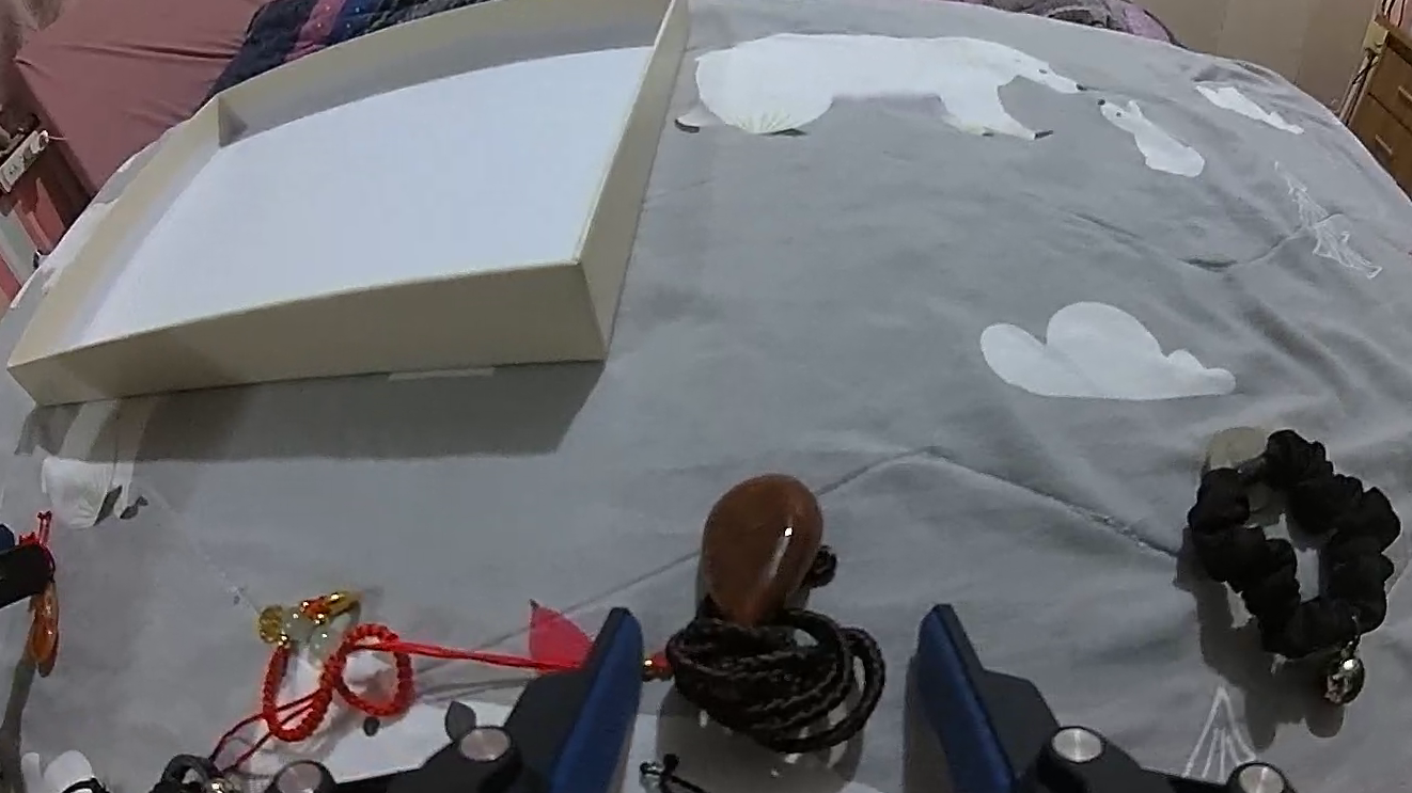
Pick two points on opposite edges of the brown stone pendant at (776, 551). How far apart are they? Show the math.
True span ≈ 2.4 cm
Endpoints: (700, 551), (825, 551)
Apparent span = 825 - 700 = 125 px
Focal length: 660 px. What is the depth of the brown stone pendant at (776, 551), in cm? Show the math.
Distance = focal length * true span / apparent span = 660 * 2.4 / 125 = 12.7 cm
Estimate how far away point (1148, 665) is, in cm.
12.0
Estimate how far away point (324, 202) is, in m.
0.225
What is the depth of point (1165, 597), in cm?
12.8
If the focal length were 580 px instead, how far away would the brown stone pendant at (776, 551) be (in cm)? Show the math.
Distance = focal length * true span / apparent span = 580 * 2.4 / 125 = 11.1 cm
